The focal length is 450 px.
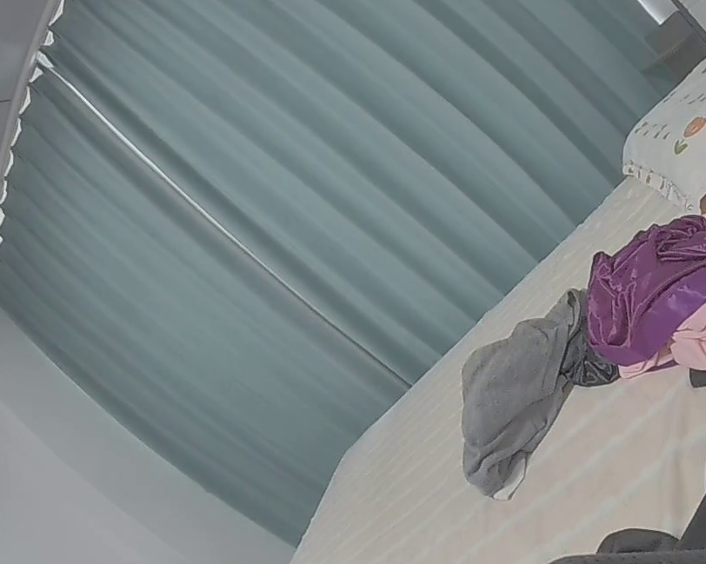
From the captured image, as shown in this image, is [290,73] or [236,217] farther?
[236,217]

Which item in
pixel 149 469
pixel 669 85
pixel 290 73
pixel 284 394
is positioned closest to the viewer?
pixel 669 85

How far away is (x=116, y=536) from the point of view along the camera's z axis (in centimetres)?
251.1

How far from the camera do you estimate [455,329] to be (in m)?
1.832

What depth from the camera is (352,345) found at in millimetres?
2026

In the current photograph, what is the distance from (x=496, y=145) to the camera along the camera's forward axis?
155.6cm

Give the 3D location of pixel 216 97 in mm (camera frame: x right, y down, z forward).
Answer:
(-573, -744, 1880)

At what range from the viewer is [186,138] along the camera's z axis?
6.522 feet

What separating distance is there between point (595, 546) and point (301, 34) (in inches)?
72.59

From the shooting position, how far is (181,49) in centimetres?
187.4

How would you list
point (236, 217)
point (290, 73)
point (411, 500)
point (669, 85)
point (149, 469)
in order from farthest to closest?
point (149, 469) > point (236, 217) > point (290, 73) > point (669, 85) > point (411, 500)

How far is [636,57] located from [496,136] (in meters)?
0.561

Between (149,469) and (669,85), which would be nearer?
(669,85)

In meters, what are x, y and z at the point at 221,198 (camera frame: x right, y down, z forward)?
(-0.566, -0.358, 2.018)

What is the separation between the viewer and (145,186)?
7.034 feet

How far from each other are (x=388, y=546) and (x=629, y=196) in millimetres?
958

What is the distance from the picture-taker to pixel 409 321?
6.201ft

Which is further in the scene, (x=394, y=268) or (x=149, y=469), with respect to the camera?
(x=149, y=469)

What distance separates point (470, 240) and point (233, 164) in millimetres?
1022

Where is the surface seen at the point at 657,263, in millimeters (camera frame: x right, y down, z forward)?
(320, -33, 413)

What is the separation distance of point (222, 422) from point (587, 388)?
231.6cm

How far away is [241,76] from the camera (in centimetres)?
181.8

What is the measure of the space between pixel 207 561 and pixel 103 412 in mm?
1142
